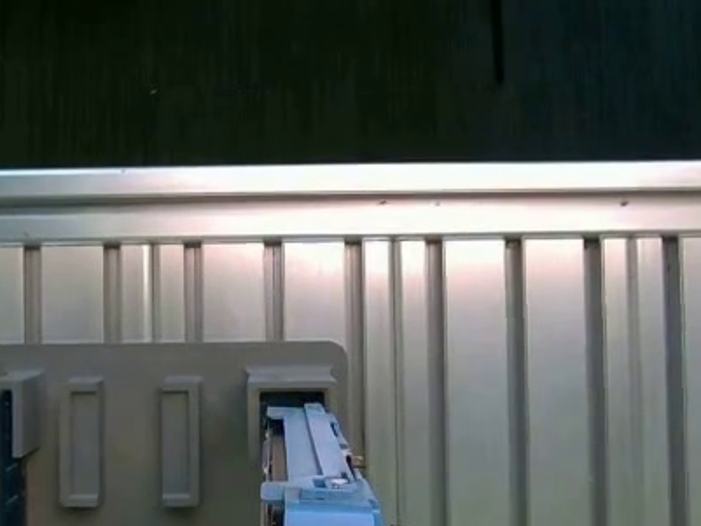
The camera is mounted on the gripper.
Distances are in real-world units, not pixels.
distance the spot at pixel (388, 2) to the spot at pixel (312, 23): 13.5 centimeters
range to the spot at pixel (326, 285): 34.1 centimeters
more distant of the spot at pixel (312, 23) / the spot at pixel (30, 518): the spot at pixel (312, 23)
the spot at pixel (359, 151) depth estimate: 117.6 centimeters
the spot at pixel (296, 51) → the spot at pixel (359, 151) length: 19.9 centimeters
